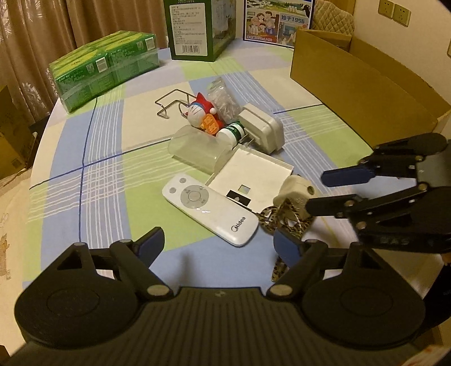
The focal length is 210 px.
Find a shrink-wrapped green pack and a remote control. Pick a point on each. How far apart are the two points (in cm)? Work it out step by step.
Shrink-wrapped green pack: pixel (104, 65), depth ≈ 37.1 cm
Remote control: pixel (211, 211), depth ≈ 22.6 cm
Gap in the image plane ≈ 38.6 cm
Depth gap = 37.1 − 22.6 = 14.5 cm
Total distance = √(gap in the image plane² + depth gap²) = √(38.6² + 14.5²) = 41.2 cm
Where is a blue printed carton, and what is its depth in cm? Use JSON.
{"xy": [276, 22], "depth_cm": 52.9}
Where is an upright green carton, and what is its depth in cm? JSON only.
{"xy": [194, 30], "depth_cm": 43.0}
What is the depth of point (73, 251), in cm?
7.4
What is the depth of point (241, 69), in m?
0.47
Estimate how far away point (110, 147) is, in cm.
31.2
